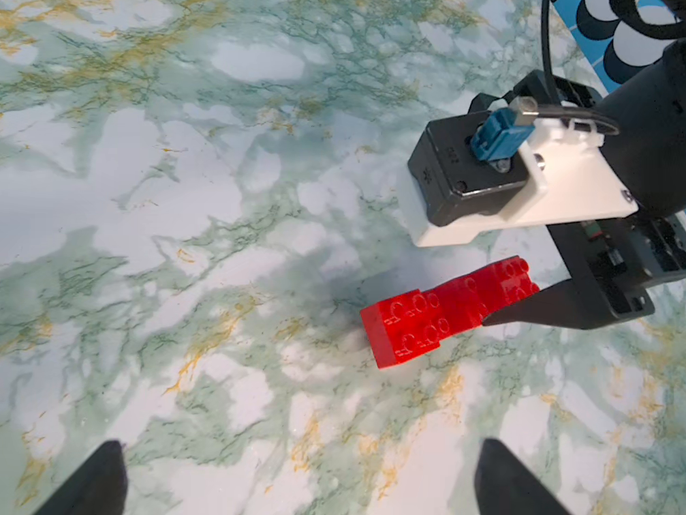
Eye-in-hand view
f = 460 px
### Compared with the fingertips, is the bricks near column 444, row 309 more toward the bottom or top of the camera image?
Top

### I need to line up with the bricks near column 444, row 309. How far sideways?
Right 10.1cm

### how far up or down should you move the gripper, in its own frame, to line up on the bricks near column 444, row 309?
Down 10.6cm

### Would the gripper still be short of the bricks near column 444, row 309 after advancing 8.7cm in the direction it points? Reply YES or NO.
YES

